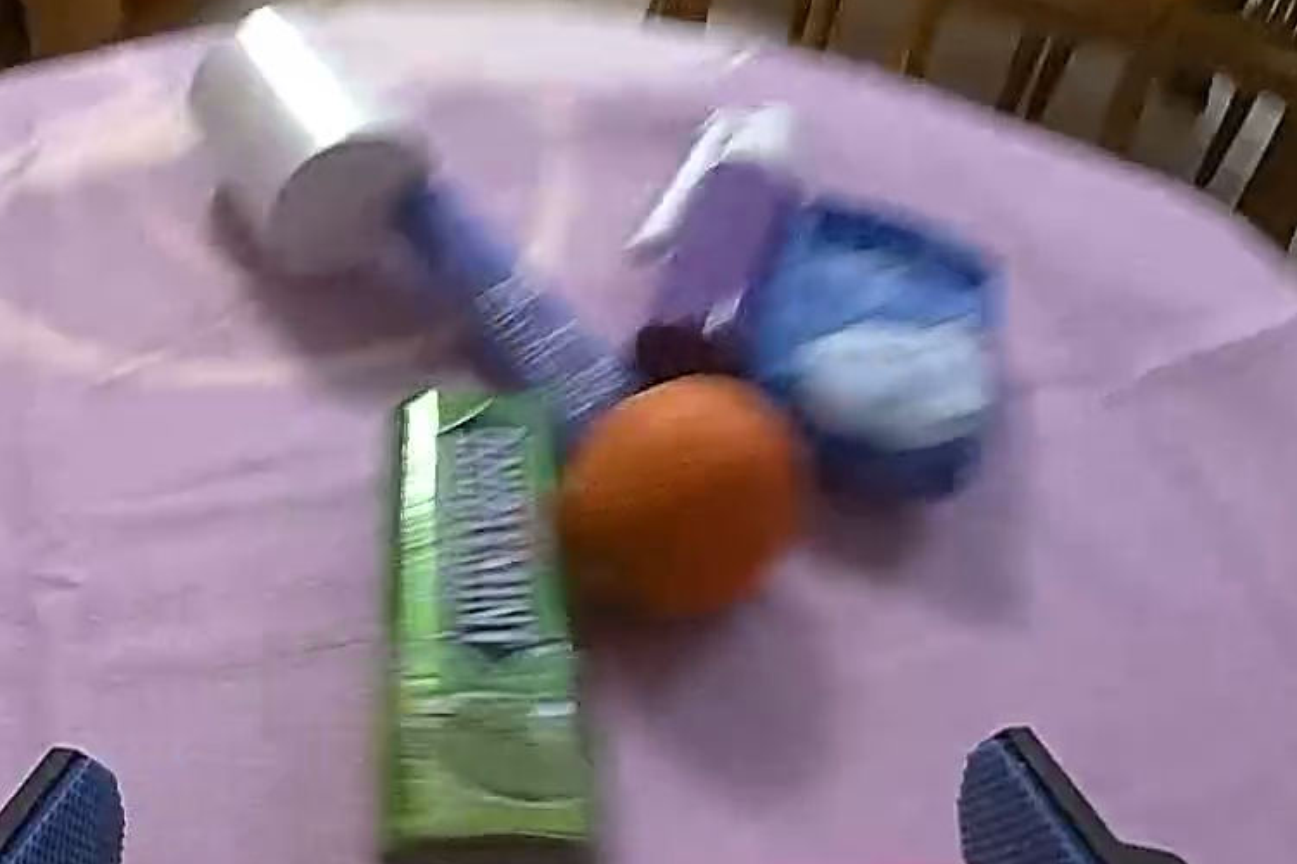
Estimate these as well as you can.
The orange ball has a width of 3.9 centimeters.
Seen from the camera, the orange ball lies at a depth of 16.1 centimeters.
